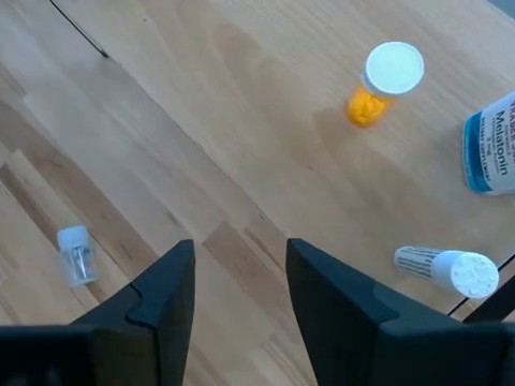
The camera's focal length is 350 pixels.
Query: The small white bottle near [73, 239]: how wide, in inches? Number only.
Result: 1.3
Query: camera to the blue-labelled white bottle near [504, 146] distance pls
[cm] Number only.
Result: 17.0
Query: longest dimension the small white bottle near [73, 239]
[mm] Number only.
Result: 64
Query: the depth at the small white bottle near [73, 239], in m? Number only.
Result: 0.384
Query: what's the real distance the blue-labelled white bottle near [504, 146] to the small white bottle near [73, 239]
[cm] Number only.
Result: 37.6
